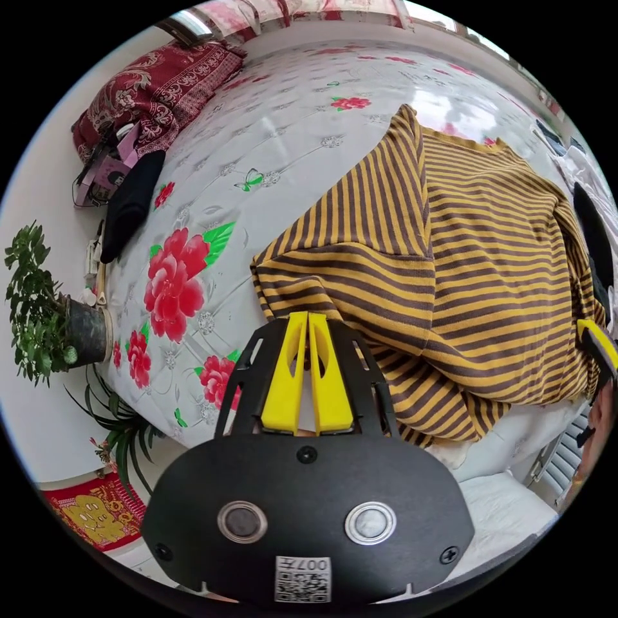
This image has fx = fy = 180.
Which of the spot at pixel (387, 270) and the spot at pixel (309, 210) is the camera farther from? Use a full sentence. Of the spot at pixel (387, 270) and the spot at pixel (309, 210), the one sitting further away is the spot at pixel (309, 210).
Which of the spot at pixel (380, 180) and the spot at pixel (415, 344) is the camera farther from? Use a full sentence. Of the spot at pixel (380, 180) and the spot at pixel (415, 344), the one sitting further away is the spot at pixel (380, 180).
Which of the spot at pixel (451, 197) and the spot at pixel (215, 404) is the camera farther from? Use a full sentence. Of the spot at pixel (451, 197) and the spot at pixel (215, 404), the one sitting further away is the spot at pixel (215, 404).
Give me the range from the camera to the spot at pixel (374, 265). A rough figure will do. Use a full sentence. From the lens, the spot at pixel (374, 265) is about 13 centimetres away.
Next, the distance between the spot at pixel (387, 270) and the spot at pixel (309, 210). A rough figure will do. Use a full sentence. Measured point to point, the spot at pixel (387, 270) and the spot at pixel (309, 210) are 11 centimetres apart.
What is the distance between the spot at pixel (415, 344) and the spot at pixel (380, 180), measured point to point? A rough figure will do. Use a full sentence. The segment joining the spot at pixel (415, 344) and the spot at pixel (380, 180) has a length of 16 centimetres.
